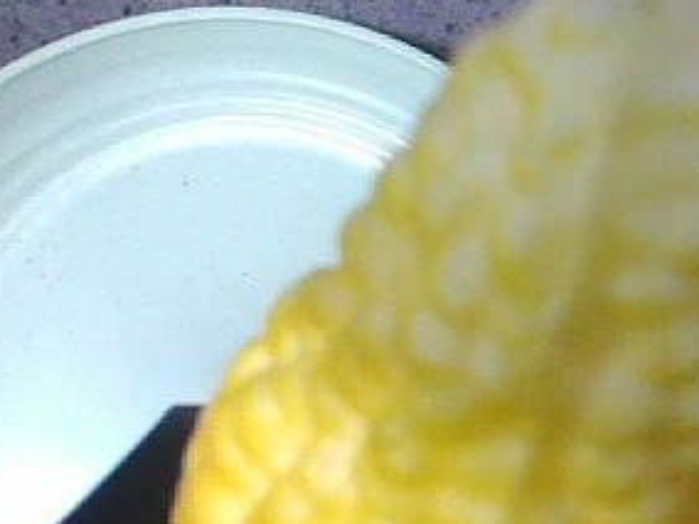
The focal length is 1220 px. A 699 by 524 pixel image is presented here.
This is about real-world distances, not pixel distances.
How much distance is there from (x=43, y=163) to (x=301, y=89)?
0.213 feet

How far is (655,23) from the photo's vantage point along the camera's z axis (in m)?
0.072

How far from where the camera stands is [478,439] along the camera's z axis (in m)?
0.069

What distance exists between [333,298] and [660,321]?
2.2 cm

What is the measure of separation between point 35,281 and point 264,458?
23.5 centimetres

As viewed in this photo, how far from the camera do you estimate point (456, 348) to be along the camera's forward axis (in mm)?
68

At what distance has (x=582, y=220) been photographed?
0.217ft

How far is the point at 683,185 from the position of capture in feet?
0.219

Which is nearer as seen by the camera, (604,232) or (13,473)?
(604,232)

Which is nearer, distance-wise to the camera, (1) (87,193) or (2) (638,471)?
(2) (638,471)

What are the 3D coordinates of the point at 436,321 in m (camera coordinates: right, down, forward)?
(0.005, 0.003, 0.068)

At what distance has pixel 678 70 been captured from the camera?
6.8 cm

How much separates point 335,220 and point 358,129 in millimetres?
24

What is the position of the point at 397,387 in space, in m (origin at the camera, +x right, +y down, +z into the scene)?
(0.003, 0.007, 0.071)

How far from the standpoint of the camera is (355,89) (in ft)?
0.981

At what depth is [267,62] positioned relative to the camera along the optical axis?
29.8 centimetres

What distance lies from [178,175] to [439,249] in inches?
9.54

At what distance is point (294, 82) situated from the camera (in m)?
0.300

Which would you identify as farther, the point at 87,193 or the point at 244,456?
the point at 87,193

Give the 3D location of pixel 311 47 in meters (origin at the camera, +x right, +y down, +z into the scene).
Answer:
(-0.009, -0.052, 0.296)
